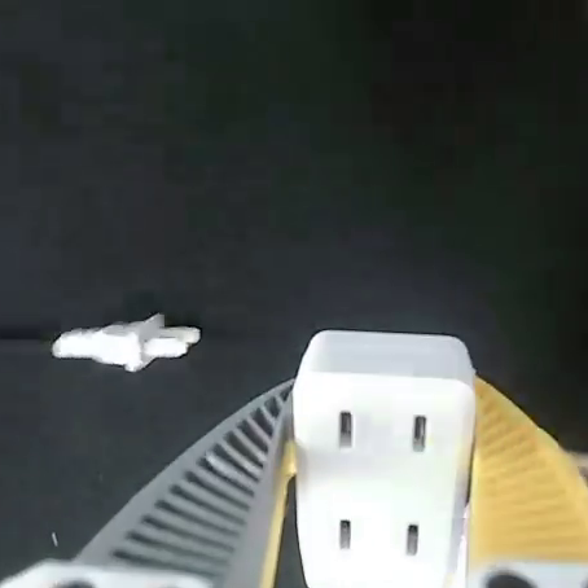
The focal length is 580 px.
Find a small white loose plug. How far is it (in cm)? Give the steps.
Location: (127, 345)
Edge pixels: (122, 322), (131, 371)
Size in the image = √((131 − 122)² + (371 − 322)²) = 50 px
Real size ≈ 2.0 cm
Depth = focal length × real size / size in the image = 580 × 2.0 / 50 = 23.2 cm
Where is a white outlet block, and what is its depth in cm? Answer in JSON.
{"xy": [378, 455], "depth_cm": 11.2}
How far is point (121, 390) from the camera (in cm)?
25.8
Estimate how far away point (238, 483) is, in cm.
9.9
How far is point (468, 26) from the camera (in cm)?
21.0
